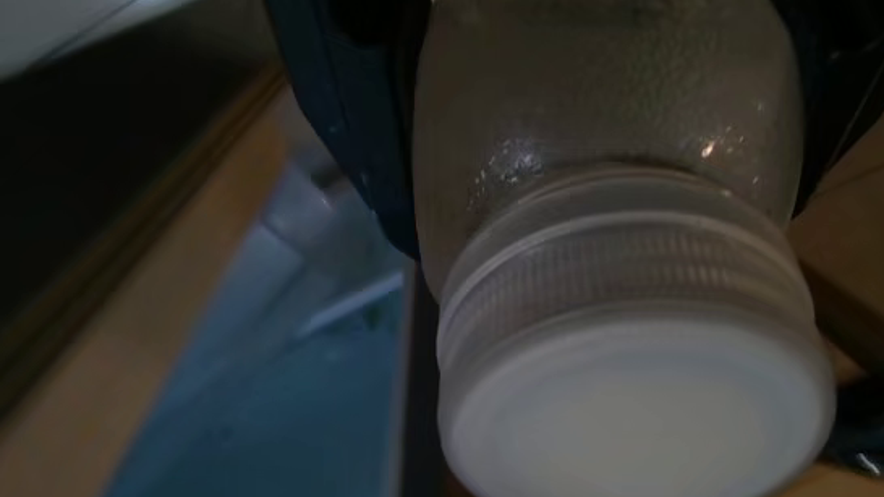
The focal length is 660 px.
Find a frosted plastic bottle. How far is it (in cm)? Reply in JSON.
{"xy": [635, 366], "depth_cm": 5.8}
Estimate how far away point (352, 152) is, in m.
0.073
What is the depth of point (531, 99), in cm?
6.3
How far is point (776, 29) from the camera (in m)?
0.067
